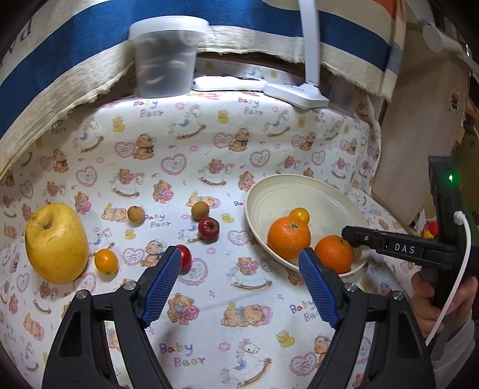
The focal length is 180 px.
Question: Which has more distance from the camera: the red cherry tomato at pixel (185,251) or the cream plate?
Answer: the cream plate

Question: Which one is less deep in the scene, the dark red fruit at pixel (208,227) or the small orange citrus fruit at pixel (335,253)?
Answer: the small orange citrus fruit

Question: What is the Euclidean distance between the small orange citrus fruit at pixel (335,253) and the dark red fruit at pixel (208,227) (centimeters)?
Answer: 14.6 cm

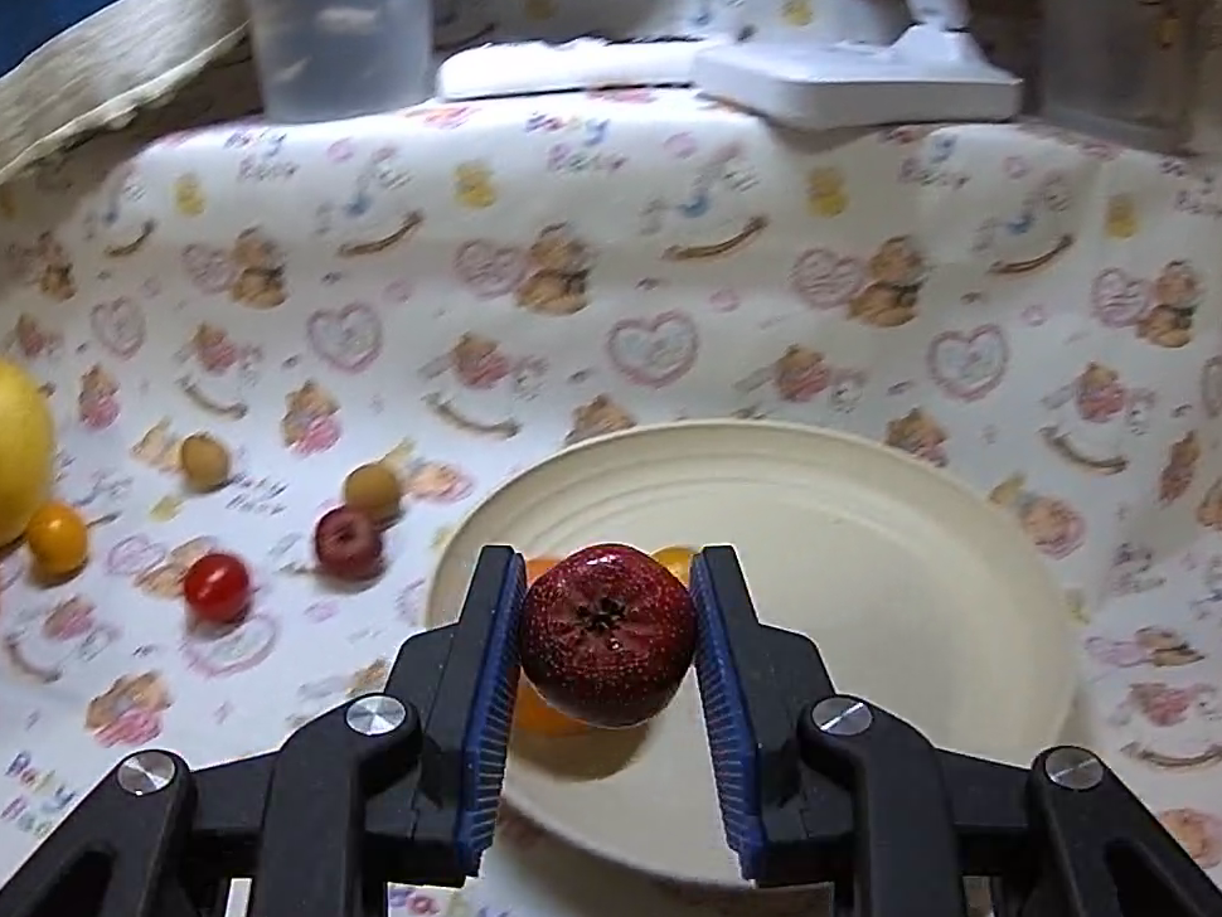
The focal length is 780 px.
Question: Which has more distance from the camera: the red fruit at pixel (610,630) or the cream-coloured plate?
Answer: the cream-coloured plate

Question: What is the Euclidean distance between the white lamp at pixel (932,73) and the cream-coloured plate at pixel (932,612) (centimeters)?
Answer: 20.2 cm

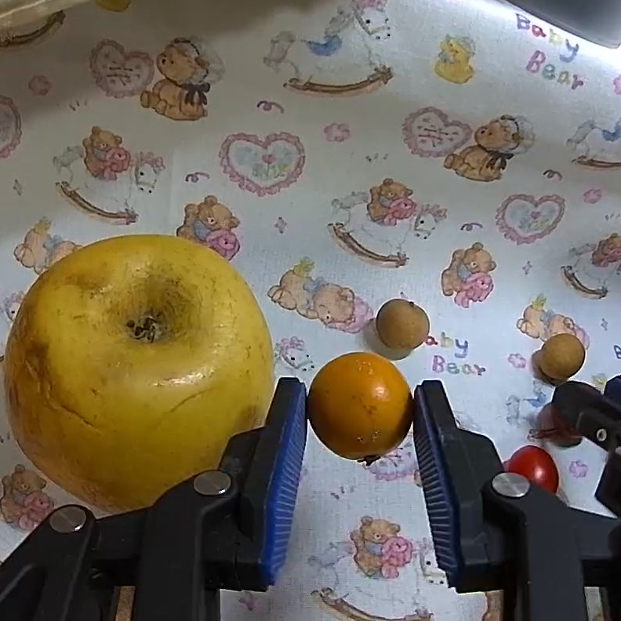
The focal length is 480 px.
Question: Which has more distance from the camera: the large yellow fruit or the red cherry tomato?
Answer: the red cherry tomato

Question: What is the Euclidean distance between the large yellow fruit at pixel (136,359) and the orange at pixel (358,394) (centimeters)?
Answer: 5.6 cm

